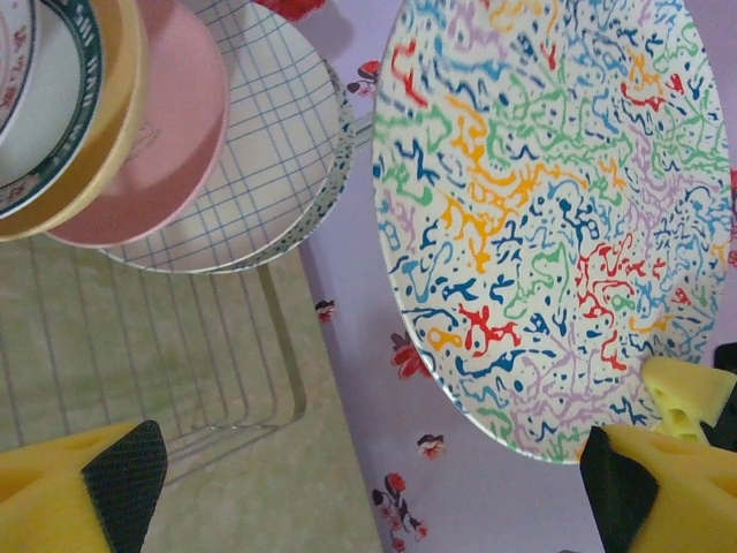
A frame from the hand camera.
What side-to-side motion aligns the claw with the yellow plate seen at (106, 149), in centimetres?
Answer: 15.2 centimetres left
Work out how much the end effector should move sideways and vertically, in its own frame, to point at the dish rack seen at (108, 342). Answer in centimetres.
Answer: 23.3 centimetres left / 17.0 centimetres down
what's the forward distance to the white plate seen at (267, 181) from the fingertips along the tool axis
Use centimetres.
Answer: About 30.3 centimetres
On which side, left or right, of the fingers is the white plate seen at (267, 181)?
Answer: Left
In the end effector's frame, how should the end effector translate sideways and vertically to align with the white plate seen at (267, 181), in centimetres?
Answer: 9.2 centimetres left / 4.4 centimetres down
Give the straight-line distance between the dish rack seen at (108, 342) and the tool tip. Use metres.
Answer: About 0.376 metres
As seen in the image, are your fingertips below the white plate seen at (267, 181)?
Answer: Yes
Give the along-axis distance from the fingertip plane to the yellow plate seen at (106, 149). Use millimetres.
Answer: About 184 millimetres
